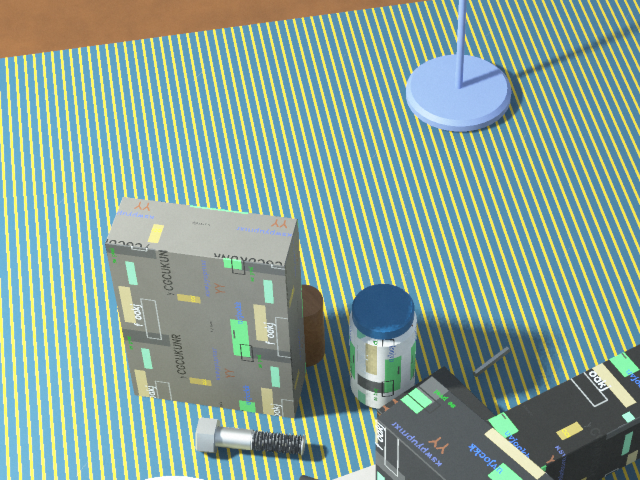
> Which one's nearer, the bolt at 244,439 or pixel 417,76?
The bolt at 244,439 is the nearer one.
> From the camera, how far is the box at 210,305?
I'd say 1.38 m.
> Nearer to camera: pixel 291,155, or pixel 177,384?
It looks like pixel 177,384 is nearer.
